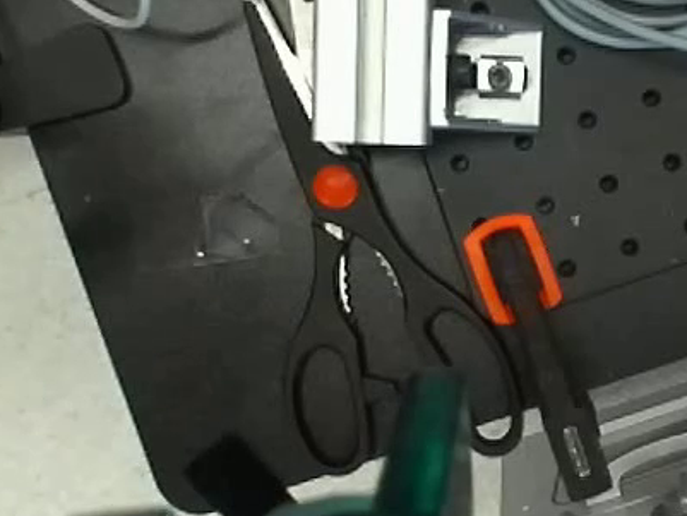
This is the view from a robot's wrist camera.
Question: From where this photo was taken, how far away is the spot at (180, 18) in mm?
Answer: 710 mm

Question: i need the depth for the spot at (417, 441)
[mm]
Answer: 137 mm

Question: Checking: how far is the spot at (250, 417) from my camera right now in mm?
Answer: 722 mm

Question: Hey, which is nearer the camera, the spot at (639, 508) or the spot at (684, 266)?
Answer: the spot at (684, 266)

